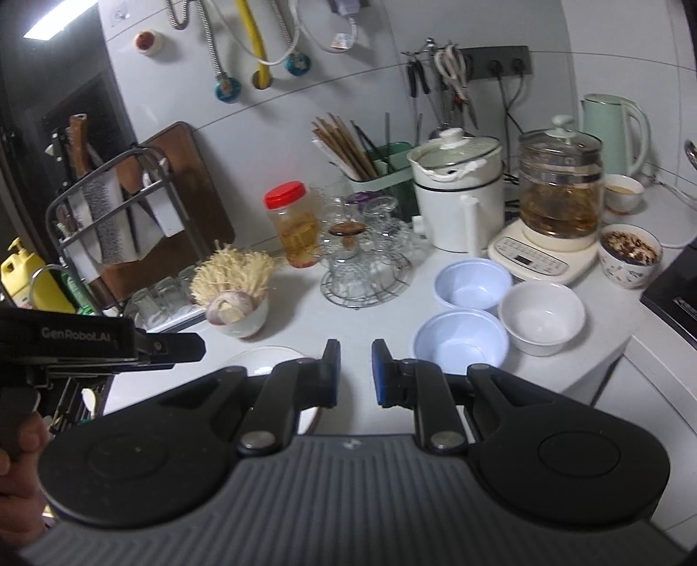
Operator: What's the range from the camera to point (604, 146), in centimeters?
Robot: 56.1 centimeters
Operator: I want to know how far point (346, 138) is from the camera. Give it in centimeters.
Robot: 61.6 centimeters
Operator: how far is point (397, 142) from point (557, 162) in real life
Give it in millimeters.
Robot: 400 millimeters
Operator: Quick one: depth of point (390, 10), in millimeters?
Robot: 553 millimeters
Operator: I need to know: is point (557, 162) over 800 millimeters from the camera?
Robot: No
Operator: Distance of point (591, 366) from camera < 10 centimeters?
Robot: No
